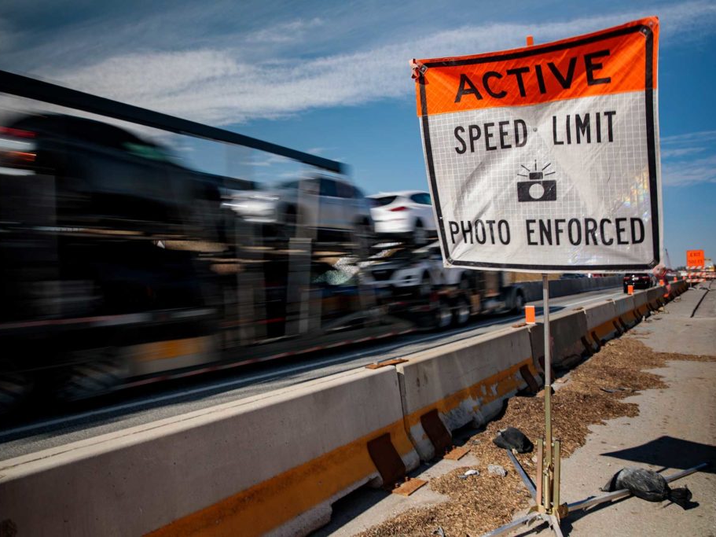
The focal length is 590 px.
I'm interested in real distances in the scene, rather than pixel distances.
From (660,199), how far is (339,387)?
2348mm

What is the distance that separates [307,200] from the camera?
10400 mm

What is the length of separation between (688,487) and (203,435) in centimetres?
361

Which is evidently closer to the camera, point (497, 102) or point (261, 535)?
point (261, 535)

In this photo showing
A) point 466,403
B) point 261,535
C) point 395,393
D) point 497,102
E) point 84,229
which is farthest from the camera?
point 84,229

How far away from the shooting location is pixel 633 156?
354 centimetres

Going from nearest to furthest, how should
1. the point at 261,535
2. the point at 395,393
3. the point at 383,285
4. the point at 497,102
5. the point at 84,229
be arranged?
1. the point at 261,535
2. the point at 497,102
3. the point at 395,393
4. the point at 84,229
5. the point at 383,285

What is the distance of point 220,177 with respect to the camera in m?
8.71

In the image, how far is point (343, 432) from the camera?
3976 millimetres

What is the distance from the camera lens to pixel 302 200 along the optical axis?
33.7ft

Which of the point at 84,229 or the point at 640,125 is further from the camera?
the point at 84,229

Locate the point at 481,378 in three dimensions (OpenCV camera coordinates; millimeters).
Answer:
(1280, 1142, 6088)

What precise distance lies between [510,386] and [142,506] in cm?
488

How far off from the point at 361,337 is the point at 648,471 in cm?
813

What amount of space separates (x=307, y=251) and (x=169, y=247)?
299cm

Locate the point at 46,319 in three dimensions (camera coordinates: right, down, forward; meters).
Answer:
(-3.37, 0.55, 6.32)

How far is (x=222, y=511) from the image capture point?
119 inches

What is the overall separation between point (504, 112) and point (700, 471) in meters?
3.29

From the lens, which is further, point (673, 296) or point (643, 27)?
point (673, 296)

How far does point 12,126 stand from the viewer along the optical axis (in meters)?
6.28

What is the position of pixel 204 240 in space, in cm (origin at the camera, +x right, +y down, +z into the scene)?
(-220, -40, 837)

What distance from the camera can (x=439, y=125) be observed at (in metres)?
4.11

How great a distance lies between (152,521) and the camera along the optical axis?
270cm
